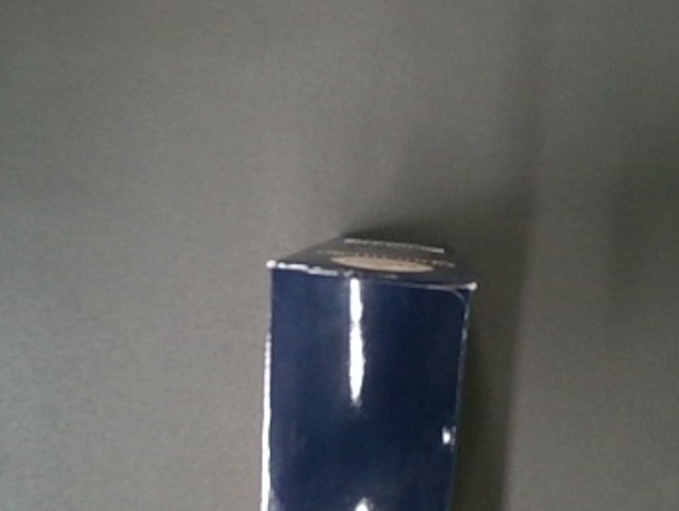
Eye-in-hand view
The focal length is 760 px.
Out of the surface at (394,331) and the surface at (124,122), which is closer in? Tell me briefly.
It's the surface at (394,331).
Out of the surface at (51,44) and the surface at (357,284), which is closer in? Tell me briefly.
It's the surface at (357,284).
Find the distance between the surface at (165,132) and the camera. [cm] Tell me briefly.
Approximately 27.8 centimeters.
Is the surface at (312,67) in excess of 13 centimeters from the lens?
yes
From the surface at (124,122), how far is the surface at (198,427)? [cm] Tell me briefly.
About 11.4 centimeters apart.
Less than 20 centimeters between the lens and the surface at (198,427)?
no
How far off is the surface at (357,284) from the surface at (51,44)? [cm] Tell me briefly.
approx 19.2 centimeters
